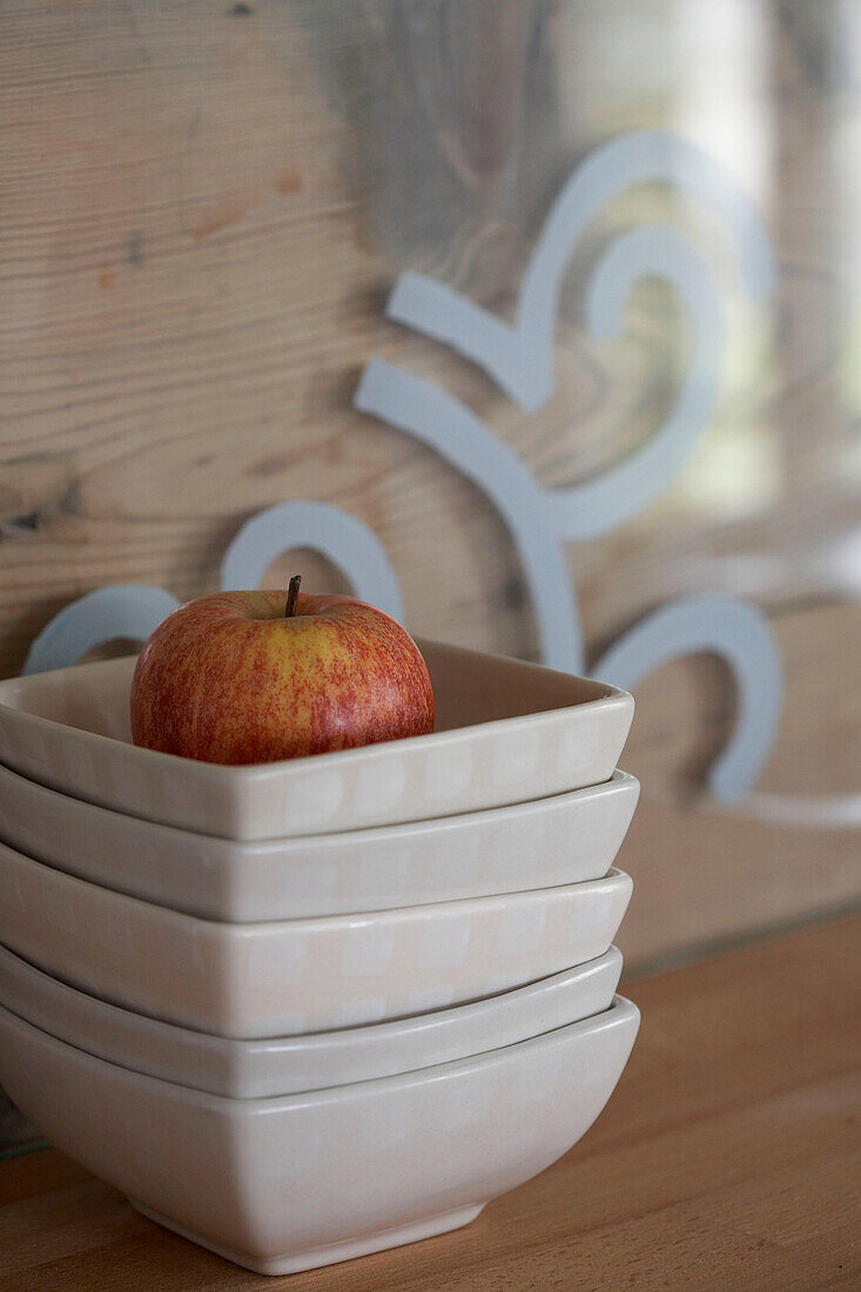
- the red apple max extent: 7.3 centimeters
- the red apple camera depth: 50.7 centimeters
